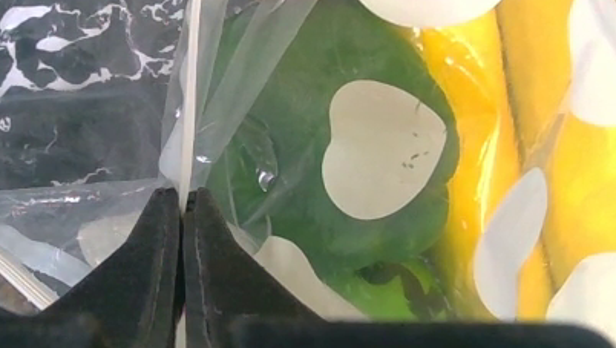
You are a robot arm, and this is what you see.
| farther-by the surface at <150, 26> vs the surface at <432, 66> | 11.4cm |
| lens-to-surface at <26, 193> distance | 27.7cm |
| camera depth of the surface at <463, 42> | 14.6cm |
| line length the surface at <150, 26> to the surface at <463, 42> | 15.2cm |
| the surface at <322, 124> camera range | 15.0cm |
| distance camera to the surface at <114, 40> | 26.2cm |
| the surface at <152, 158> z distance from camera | 27.0cm |
